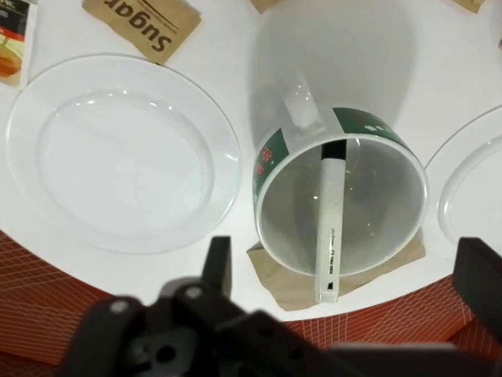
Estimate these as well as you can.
<question>Drag the white plate located at (123,143) horizontally toward the nearest side edge of the frame. Which of its sides is at the front, left or right?</question>
<answer>left</answer>
<question>To centre the mug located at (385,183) in the shot, which way should the camera pan, right or left?</question>
<answer>right</answer>
<question>If a curtain were drawn across the photo starting from the left edge, would the mug be hidden before the centre is?</question>
<answer>no</answer>
<question>If every pixel's y were replaced by height minus y, which side would the white plate located at (123,143) land on, right or left?</question>
<answer>left</answer>
